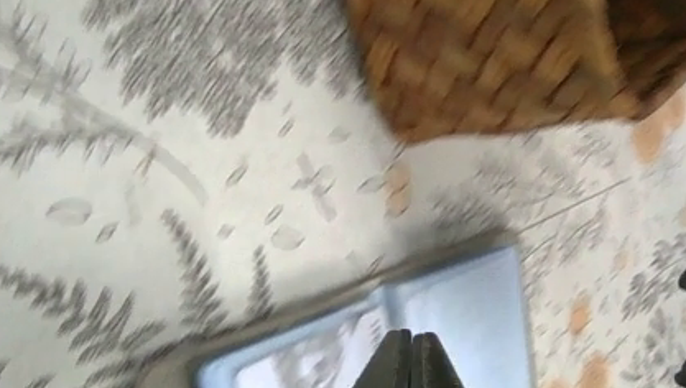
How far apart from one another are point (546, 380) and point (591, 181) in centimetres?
9.5

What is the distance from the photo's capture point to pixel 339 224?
8.38 inches

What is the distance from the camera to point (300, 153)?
0.203 m

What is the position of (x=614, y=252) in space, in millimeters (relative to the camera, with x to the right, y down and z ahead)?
(134, 29, 336)

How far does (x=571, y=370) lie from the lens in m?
0.308

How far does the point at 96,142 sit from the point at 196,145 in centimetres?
2.5

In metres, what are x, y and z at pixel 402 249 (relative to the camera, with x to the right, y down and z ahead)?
(0.020, 0.018, 0.231)

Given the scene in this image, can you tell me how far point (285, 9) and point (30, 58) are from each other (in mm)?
70

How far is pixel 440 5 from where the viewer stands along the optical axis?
0.604ft

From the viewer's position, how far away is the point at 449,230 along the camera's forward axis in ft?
0.814

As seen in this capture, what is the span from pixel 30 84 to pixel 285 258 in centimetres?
7.6

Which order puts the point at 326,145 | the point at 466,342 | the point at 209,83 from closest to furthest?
the point at 209,83 → the point at 326,145 → the point at 466,342

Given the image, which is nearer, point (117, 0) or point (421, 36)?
point (117, 0)

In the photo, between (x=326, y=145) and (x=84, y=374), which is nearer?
(x=84, y=374)

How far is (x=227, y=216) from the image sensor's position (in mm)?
186

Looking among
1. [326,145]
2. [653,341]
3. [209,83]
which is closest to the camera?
[209,83]

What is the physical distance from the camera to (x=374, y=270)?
8.75 inches

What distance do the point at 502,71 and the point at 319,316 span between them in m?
0.083

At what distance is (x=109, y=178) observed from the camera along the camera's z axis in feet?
0.544

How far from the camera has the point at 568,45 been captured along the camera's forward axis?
16.5 cm

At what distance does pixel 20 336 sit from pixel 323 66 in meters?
0.107

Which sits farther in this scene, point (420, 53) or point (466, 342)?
point (466, 342)

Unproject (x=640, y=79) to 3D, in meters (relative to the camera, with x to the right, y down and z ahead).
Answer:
(0.090, -0.035, 0.207)
